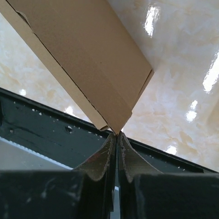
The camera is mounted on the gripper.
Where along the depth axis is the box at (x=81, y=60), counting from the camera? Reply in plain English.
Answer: I'd say 13.8 centimetres.
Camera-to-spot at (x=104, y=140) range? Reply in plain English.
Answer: About 34.9 centimetres from the camera.
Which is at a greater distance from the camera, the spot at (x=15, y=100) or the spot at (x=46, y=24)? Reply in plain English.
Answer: That's the spot at (x=15, y=100).
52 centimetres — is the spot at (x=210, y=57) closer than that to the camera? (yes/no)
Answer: yes
